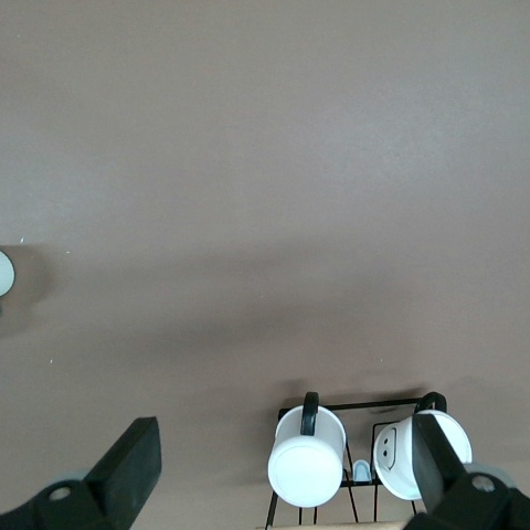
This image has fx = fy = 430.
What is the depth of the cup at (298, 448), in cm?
52.3
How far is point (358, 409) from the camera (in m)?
0.635
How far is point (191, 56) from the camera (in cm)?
55.1
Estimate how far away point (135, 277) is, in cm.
61.3
